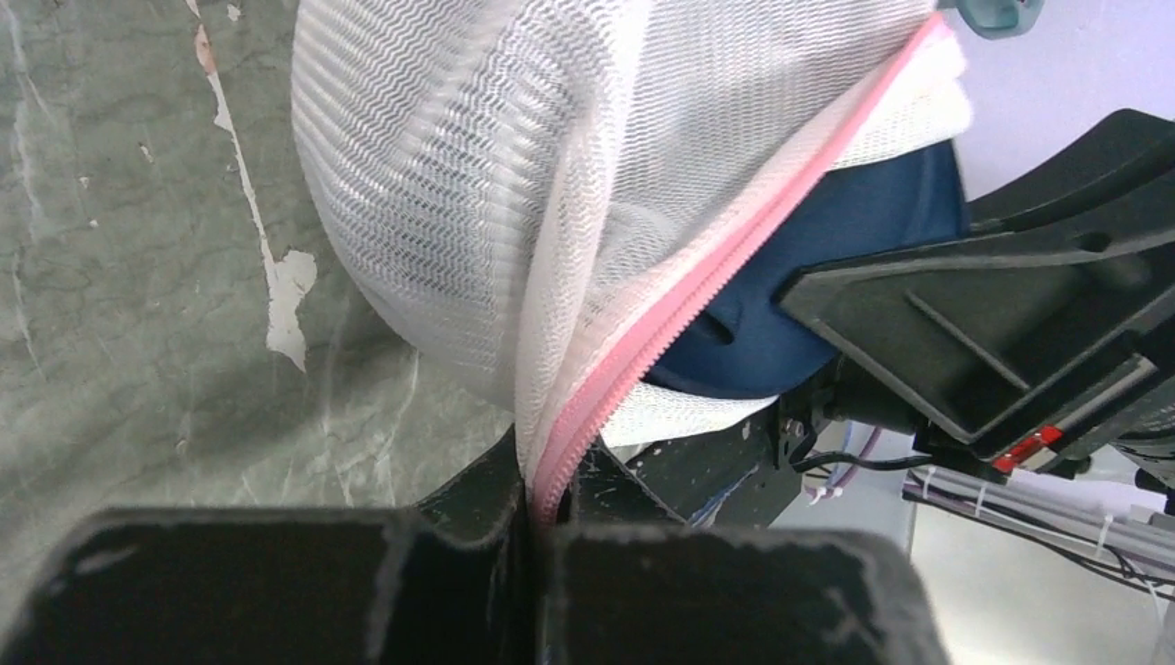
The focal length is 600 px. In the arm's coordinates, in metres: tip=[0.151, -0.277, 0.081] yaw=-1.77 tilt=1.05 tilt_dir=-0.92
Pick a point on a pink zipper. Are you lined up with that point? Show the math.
Pink zipper: pixel (650, 335)
Where the gripper would land if it went straight down: (407, 362)
Gap right in the image ≈ -0.027 m, ignoring height (the point only appears right of the landing spot because of the viewpoint)
Gap up in the image ≈ 0.027 m
Image right, in the arm's axes = (cos(yaw), sin(yaw)) = (cos(-1.77), sin(-1.77)) = (-0.198, -0.980)
Image up, in the arm's axes = (-sin(yaw), cos(yaw)) = (0.980, -0.198)
Move = gap right · image right + gap up · image up = -0.027 · (-0.198, -0.980) + 0.027 · (0.980, -0.198) = (0.032, 0.021) m
Goal = tip + move = (0.151, -0.277) + (0.032, 0.021) = (0.183, -0.256) m
Length of the move = √(0.032² + 0.021²) = 0.038 m
Lined up (within 0.02 m)? 0.038 ≥ 0.02, so no
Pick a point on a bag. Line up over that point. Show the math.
Bag: pixel (564, 151)
Where the gripper would land if it went straight down: (407, 362)
Gap right in the image ≈ -0.033 m, ignoring height (the point only appears right of the landing spot because of the viewpoint)
Gap up in the image ≈ 0.056 m
Image right, in the arm's axes = (cos(yaw), sin(yaw)) = (cos(-1.77), sin(-1.77)) = (-0.198, -0.980)
Image up, in the arm's axes = (-sin(yaw), cos(yaw)) = (0.980, -0.198)
Move = gap right · image right + gap up · image up = -0.033 · (-0.198, -0.980) + 0.056 · (0.980, -0.198) = (0.061, 0.021) m
Goal = tip + move = (0.151, -0.277) + (0.061, 0.021) = (0.212, -0.256) m
Length of the move = √(0.061² + 0.021²) = 0.065 m
Already lined up (within 0.02 m)? 0.065 ≥ 0.02, so no
